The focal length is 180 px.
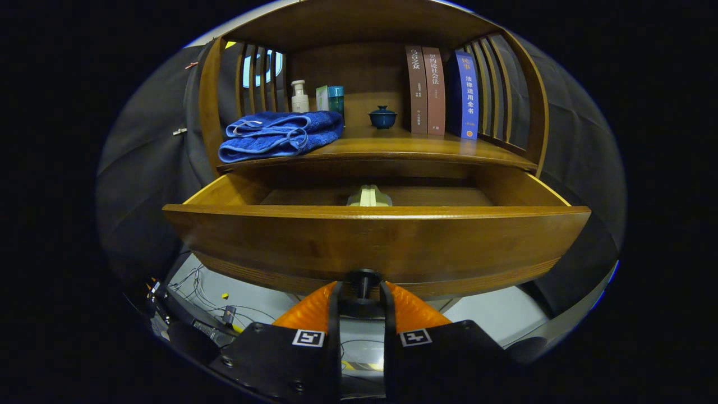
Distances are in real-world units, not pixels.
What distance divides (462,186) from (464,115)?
17.8 centimetres

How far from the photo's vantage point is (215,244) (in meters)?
0.15

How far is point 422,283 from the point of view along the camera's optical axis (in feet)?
0.46

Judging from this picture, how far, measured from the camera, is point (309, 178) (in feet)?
1.33

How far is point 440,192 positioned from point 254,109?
1.471ft

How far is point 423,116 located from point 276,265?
39.5cm

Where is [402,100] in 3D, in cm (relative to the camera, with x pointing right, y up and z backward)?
(11.6, 36.5, -43.6)

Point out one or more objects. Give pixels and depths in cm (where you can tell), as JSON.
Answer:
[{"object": "wooden countertop", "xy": [392, 147], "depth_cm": 23.3}, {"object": "pulled-out brown wooden drawer", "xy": [376, 240]}, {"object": "black round knob", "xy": [363, 279], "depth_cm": 13.1}]

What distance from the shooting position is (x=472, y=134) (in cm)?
31.5

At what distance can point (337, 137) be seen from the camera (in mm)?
308

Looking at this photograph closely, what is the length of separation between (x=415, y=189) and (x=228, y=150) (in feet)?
1.13

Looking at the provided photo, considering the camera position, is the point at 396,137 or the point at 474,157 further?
the point at 396,137

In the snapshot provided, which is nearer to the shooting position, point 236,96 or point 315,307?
point 315,307

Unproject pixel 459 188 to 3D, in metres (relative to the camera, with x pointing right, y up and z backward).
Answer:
(0.200, 0.049, -0.343)

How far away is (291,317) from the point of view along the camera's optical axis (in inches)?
3.18

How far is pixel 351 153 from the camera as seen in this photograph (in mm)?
213

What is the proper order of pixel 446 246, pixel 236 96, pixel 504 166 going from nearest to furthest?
pixel 446 246 < pixel 504 166 < pixel 236 96

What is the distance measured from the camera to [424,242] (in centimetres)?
11.6
